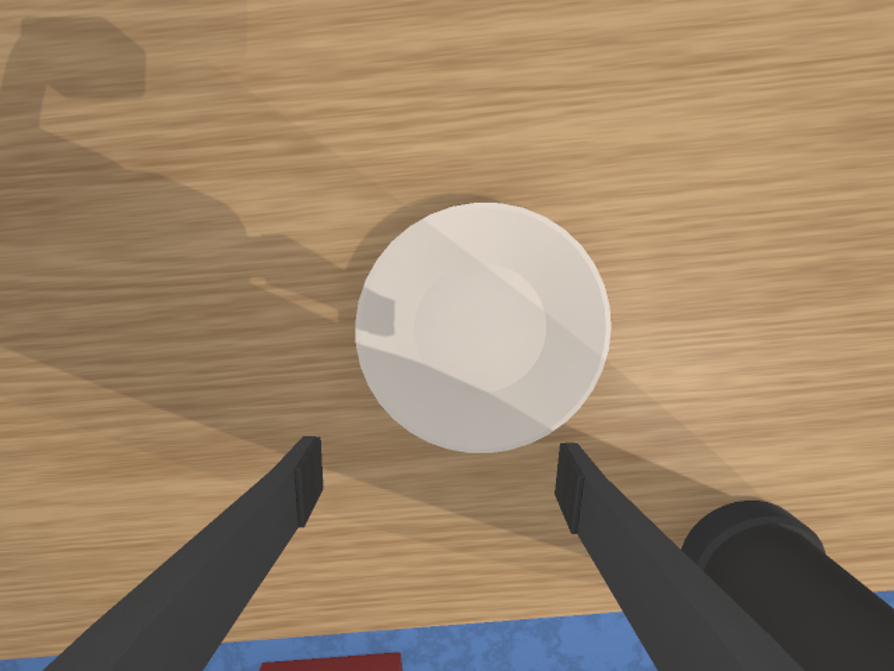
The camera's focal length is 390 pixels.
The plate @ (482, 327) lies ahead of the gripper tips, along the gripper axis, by 11.8 centimetres.
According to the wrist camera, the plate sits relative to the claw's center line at 2.2 centimetres up.
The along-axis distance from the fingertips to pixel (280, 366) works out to 12.1 centimetres.
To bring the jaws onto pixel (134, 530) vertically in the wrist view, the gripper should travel 12.7 centimetres down.
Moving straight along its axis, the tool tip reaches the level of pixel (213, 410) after 12.0 centimetres.
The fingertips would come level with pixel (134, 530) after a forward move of 11.7 centimetres.
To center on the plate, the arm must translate right.
